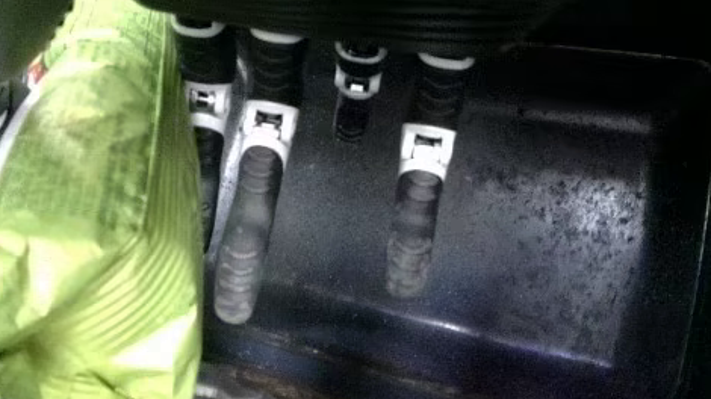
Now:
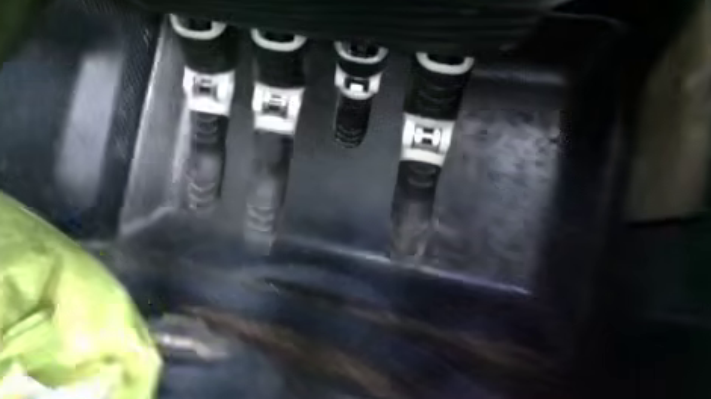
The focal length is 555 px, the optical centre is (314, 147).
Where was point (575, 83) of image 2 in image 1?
[661, 131]
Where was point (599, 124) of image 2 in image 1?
[690, 174]
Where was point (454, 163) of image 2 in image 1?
[527, 220]
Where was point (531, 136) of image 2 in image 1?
[615, 191]
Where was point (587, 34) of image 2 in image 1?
[674, 75]
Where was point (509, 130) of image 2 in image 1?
[589, 184]
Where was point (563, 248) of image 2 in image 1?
[651, 315]
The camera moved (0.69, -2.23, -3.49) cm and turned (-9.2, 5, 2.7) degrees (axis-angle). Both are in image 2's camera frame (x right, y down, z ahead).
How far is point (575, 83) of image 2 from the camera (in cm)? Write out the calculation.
Same point in image 1: (661, 131)
Lens distortion: too large to triangulate
Estimated depth ≈ 31.3 cm
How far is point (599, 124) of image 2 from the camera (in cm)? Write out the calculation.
Same point in image 1: (690, 174)
Lens distortion: too large to triangulate
Estimated depth ≈ 29.6 cm
